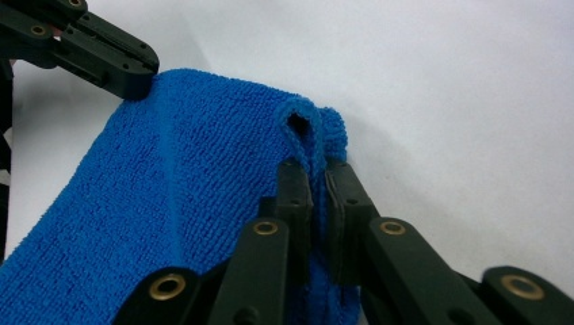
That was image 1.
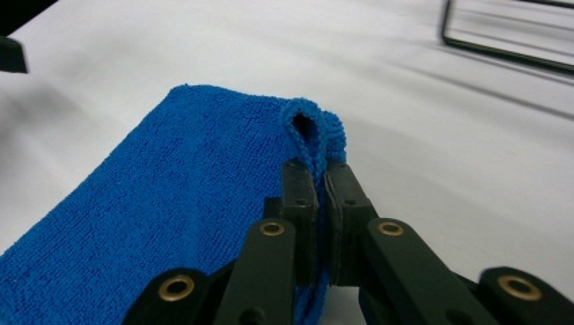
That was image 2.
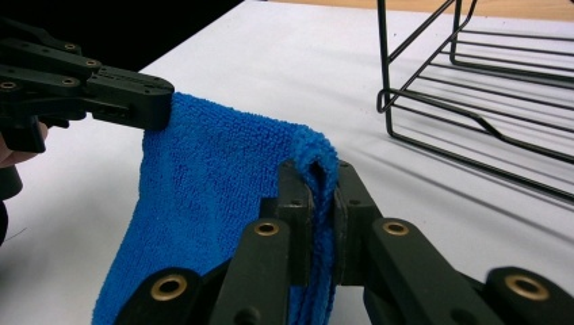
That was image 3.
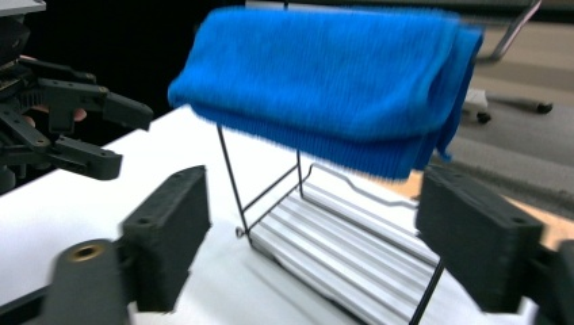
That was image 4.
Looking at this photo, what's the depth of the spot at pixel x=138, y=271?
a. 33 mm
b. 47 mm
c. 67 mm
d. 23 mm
c
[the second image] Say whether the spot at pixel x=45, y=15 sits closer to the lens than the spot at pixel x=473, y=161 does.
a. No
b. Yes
a
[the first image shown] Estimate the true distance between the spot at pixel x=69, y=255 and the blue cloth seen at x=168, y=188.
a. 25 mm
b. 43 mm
b
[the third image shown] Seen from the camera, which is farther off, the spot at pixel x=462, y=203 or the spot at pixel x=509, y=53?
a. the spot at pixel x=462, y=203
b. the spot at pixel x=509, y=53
b
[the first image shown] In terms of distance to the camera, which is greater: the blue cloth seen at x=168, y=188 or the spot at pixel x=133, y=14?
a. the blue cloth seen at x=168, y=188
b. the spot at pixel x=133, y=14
b
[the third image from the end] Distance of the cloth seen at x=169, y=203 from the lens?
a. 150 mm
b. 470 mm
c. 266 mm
a
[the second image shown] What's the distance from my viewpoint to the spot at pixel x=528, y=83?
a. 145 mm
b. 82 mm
a
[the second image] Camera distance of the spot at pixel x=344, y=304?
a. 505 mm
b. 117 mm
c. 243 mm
b
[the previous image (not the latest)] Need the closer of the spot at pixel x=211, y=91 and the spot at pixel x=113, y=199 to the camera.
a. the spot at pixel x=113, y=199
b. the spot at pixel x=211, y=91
a
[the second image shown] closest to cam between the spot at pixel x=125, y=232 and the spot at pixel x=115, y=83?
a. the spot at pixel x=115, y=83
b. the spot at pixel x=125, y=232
b
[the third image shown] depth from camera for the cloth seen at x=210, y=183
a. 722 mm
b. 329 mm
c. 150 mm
c
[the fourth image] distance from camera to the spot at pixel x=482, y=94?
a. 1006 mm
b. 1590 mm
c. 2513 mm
b
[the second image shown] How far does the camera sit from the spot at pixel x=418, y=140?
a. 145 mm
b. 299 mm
a
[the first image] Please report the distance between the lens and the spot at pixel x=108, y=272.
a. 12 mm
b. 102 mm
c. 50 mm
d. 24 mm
b
